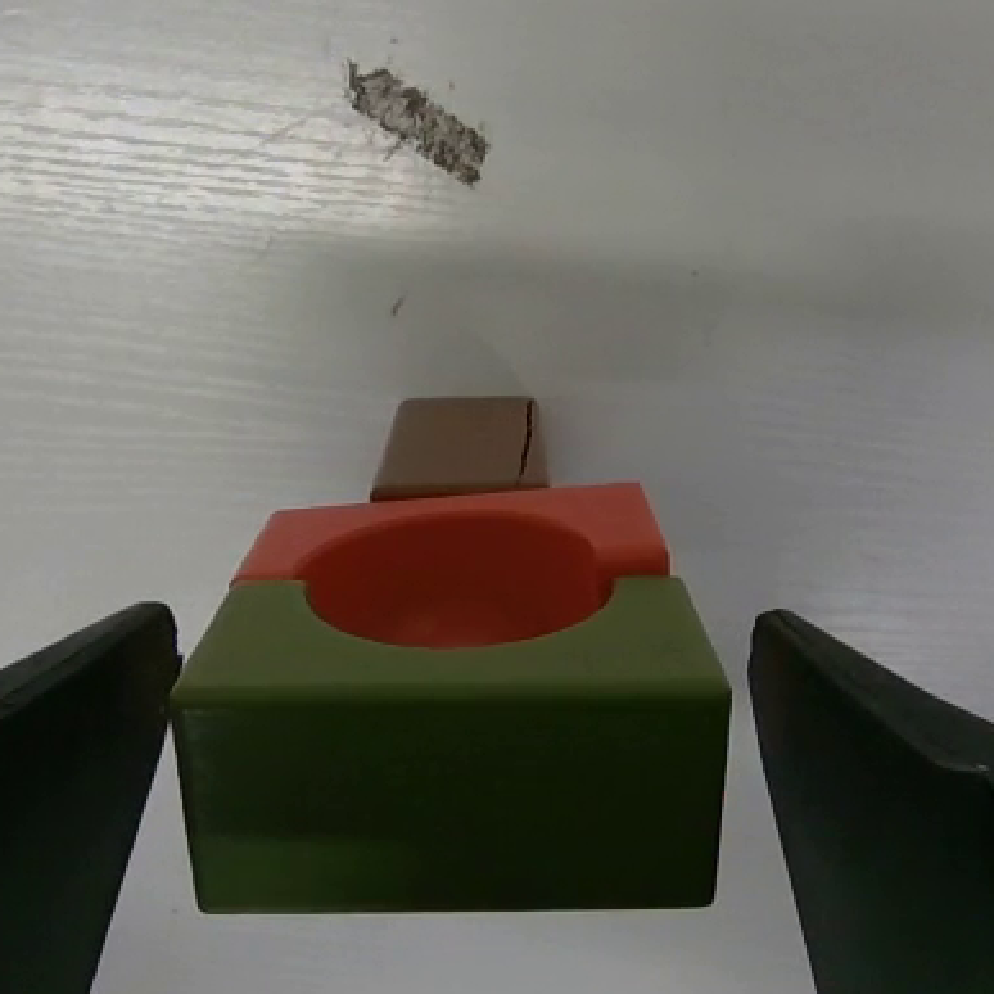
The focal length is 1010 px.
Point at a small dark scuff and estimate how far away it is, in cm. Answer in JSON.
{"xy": [381, 96], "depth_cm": 19.6}
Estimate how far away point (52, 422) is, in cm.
21.8
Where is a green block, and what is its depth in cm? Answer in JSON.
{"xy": [545, 771], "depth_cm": 10.7}
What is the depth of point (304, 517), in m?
0.158
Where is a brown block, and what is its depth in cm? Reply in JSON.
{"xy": [455, 445], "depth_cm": 18.5}
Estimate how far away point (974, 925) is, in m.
0.079
